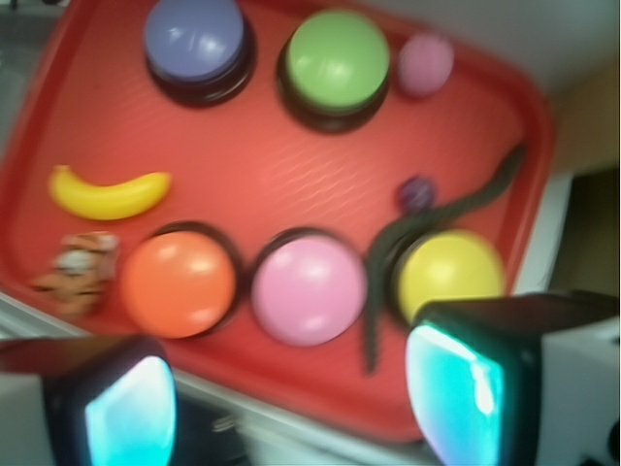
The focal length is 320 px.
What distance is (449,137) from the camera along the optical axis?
0.25 m

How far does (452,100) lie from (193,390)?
299 mm

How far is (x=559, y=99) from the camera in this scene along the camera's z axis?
23.1cm

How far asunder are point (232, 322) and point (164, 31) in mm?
215

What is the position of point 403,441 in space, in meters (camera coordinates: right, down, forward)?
(0.080, 0.150, 0.227)

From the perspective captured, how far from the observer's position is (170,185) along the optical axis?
243mm

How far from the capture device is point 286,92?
0.23m

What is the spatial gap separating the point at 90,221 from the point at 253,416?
19.2cm

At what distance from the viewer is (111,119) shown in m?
0.24

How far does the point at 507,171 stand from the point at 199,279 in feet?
0.79

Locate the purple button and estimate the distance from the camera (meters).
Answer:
(194,39), 0.218 meters

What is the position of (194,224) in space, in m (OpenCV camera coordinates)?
(-0.071, -0.009, 0.226)

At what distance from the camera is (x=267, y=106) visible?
0.808 ft

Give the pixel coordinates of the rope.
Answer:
(428, 218)

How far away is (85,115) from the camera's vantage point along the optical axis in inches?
9.66

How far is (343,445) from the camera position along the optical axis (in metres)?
0.23
